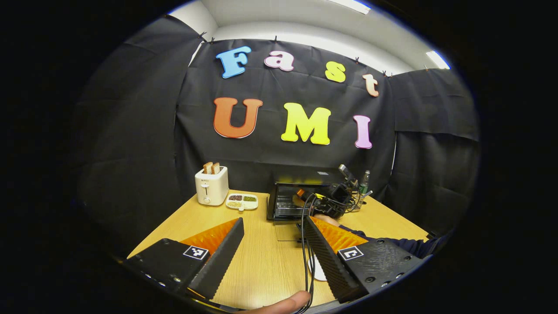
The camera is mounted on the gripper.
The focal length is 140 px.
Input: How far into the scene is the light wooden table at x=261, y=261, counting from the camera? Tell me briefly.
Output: Approximately 275 mm.
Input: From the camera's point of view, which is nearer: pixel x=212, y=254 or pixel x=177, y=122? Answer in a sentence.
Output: Pixel x=212, y=254 is nearer.
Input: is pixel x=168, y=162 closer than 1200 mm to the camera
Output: Yes.
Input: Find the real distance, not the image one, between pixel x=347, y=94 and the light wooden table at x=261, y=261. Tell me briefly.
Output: Straight line: 1185 mm.
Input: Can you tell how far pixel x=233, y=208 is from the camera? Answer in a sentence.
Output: It's roughly 542 mm from the lens.
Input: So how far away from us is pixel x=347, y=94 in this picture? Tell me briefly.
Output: 847 mm, roughly.
